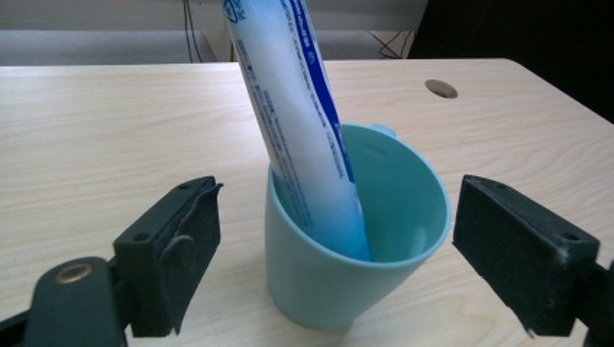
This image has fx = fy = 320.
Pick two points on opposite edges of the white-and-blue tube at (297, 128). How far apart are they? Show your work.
True span ≈ 3.1 cm
Opposite edges: (264, 139), (336, 117)
Span in the image = √((336 − 264)² + (139 − 117)²) = 75 px
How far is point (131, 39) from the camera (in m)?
1.558
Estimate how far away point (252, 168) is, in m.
0.279
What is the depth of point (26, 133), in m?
0.260
